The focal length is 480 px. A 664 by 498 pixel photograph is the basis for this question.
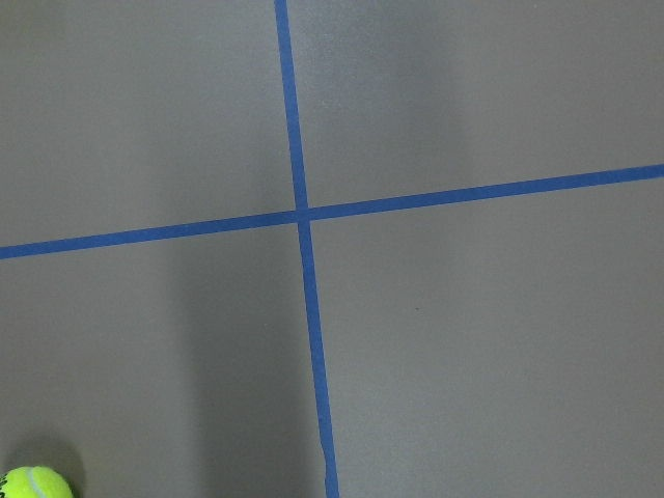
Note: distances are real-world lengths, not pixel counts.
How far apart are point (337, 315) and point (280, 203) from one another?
101 mm

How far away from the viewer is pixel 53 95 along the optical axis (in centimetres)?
40.6

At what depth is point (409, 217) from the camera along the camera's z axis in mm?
380

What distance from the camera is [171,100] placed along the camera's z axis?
15.69 inches

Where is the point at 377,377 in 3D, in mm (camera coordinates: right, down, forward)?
(35, 102, 375)

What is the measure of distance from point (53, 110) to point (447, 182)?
0.34 meters

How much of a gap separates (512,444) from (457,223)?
6.89 inches

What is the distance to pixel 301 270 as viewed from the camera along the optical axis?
0.38 metres

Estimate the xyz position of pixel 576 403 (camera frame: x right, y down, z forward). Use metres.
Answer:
(0.186, 0.119, 0.365)

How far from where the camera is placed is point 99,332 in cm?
39.3

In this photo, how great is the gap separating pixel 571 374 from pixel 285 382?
221 millimetres

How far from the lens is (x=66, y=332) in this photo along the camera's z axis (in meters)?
0.40

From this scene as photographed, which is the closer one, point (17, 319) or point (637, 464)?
point (637, 464)

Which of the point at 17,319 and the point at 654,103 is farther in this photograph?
the point at 17,319

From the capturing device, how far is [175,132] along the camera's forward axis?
1.302 ft

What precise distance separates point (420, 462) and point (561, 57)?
13.24 inches

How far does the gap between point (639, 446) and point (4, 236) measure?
535 mm

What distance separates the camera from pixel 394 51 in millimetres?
387

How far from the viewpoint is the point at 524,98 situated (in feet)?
1.24

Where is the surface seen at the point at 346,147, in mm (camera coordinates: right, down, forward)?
(11, -80, 386)
